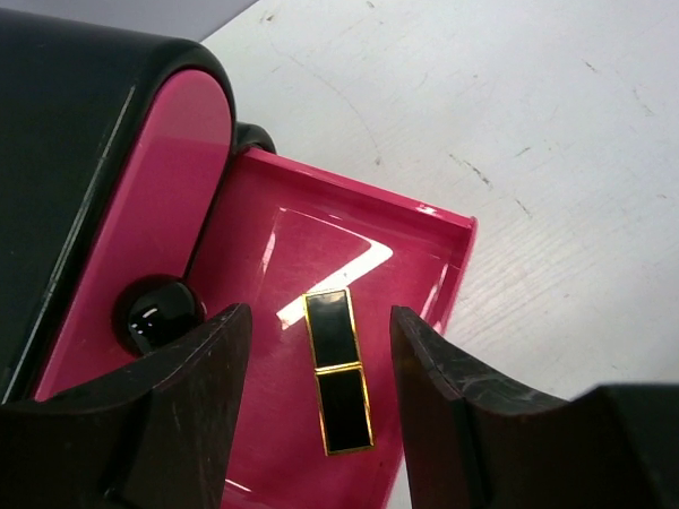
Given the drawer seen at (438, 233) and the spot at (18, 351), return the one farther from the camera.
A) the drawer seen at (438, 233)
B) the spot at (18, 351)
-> A
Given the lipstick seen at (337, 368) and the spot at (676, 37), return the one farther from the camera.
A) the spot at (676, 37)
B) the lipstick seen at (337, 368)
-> A
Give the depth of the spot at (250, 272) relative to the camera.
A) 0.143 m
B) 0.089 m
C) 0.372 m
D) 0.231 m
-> D
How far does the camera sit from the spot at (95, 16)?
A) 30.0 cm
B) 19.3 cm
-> A
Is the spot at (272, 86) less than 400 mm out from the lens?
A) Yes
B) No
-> A
